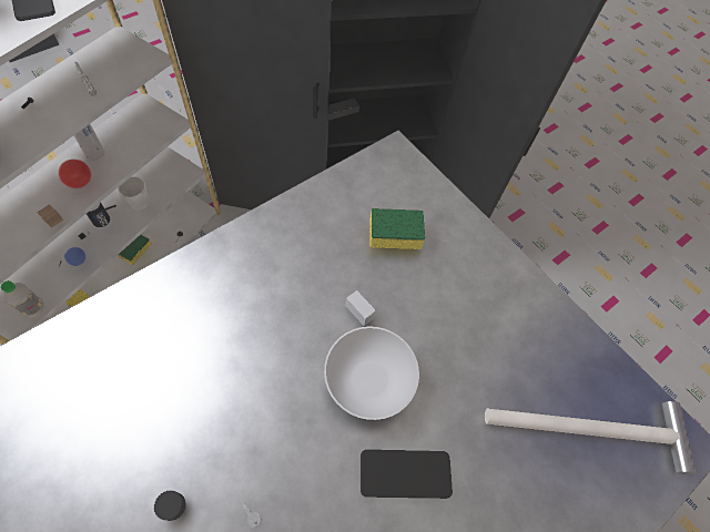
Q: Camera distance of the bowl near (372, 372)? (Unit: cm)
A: 85.3 cm
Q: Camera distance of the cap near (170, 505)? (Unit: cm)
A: 71.6 cm
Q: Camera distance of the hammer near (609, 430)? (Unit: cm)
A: 81.3 cm
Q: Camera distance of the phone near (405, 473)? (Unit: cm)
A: 77.6 cm
